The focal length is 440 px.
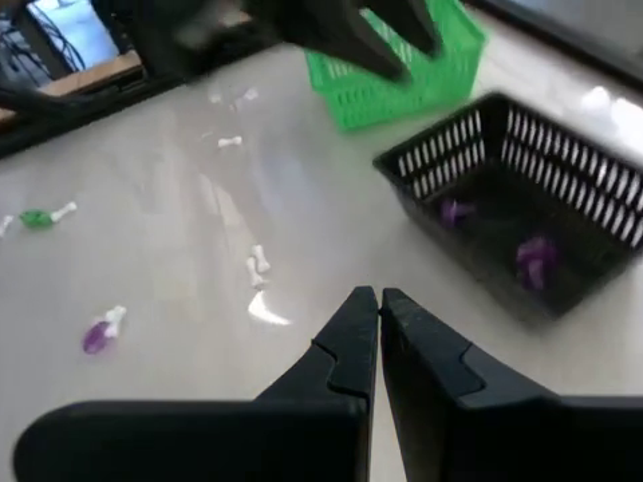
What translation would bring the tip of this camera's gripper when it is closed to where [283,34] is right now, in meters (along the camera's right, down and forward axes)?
(-0.035, -0.123, 0.112)

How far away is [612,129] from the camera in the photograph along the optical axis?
0.325m

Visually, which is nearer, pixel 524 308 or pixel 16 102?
pixel 524 308

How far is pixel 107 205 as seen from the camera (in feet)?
1.406

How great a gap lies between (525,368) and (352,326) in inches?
7.46

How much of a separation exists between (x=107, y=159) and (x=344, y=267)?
32.5cm

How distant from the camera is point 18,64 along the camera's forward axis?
1.443 m

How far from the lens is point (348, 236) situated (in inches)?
12.76

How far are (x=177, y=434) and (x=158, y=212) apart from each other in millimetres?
394

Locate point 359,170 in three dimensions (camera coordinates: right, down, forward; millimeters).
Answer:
(33, -60, 369)

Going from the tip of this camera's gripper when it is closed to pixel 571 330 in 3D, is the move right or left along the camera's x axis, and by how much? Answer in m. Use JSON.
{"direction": "right", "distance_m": 0.124}

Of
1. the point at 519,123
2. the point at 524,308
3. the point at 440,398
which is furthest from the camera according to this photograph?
the point at 519,123

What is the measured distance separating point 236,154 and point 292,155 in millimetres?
61

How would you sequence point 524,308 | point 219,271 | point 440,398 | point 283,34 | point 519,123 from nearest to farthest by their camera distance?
1. point 440,398
2. point 283,34
3. point 524,308
4. point 519,123
5. point 219,271

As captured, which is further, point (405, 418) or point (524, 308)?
point (524, 308)

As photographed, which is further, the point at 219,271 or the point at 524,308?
the point at 219,271

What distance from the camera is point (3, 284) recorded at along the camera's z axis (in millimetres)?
392

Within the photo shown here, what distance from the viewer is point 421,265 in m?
0.291

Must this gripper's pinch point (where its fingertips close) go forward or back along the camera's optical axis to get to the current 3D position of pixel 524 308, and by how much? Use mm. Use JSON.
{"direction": "forward", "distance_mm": 139}

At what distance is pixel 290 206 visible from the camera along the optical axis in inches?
14.21

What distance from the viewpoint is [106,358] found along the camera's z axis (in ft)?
1.017

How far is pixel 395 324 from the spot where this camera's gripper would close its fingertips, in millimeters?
24

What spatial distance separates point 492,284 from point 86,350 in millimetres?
283

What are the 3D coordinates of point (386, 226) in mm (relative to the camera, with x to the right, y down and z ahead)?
(48, -10, 320)

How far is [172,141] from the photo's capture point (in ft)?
1.563

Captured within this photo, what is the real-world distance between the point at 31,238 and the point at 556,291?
0.450m

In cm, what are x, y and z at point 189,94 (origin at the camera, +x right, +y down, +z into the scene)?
(-16.0, -17.9, 53.7)
